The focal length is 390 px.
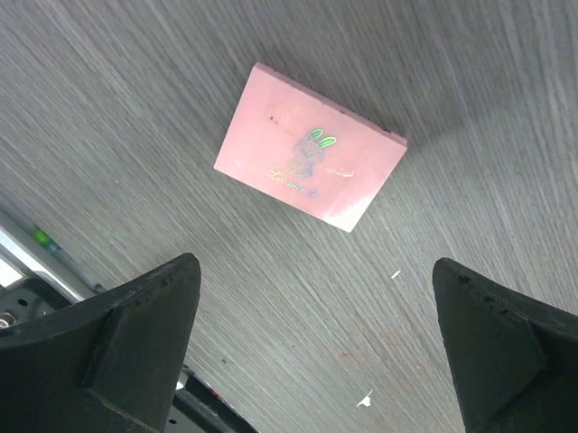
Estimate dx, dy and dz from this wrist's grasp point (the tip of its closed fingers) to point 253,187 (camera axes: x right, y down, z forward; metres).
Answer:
(-0.027, -0.033, 0.038)

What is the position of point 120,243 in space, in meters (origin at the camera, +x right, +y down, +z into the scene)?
(-0.097, 0.016, 0.234)

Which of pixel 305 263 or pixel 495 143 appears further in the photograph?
pixel 305 263

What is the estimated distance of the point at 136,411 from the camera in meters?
0.102

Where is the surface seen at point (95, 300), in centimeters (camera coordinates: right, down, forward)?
(-4.9, 2.1, 10.2)

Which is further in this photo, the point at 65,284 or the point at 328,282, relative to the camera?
the point at 65,284

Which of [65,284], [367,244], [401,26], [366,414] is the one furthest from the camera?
[366,414]

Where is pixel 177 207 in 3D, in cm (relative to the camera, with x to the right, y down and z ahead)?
(-5.9, -0.5, 21.5)

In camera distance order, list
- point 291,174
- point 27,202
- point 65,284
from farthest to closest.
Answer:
point 65,284
point 27,202
point 291,174

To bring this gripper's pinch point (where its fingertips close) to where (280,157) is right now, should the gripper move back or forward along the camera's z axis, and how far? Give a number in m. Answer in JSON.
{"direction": "forward", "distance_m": 0.028}

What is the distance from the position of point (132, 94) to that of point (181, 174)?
4.3 centimetres

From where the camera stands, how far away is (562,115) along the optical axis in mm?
158

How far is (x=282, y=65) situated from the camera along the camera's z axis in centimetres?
16.7

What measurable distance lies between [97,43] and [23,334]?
0.466 ft

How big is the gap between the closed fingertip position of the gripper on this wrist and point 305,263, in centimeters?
7.3

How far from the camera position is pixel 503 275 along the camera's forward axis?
0.205 m

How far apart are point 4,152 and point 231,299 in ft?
0.471

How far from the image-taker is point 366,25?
154mm

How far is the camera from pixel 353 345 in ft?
0.821

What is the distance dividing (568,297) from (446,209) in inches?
3.68

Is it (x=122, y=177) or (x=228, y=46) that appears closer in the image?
(x=228, y=46)

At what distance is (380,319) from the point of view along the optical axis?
0.235 metres

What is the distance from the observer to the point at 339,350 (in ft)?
0.837

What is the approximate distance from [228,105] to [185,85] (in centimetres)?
2.1

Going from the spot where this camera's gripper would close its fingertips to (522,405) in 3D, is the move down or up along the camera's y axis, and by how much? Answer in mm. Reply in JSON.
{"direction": "down", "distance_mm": 22}

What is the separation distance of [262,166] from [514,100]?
113mm

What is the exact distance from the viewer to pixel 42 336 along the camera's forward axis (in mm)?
74
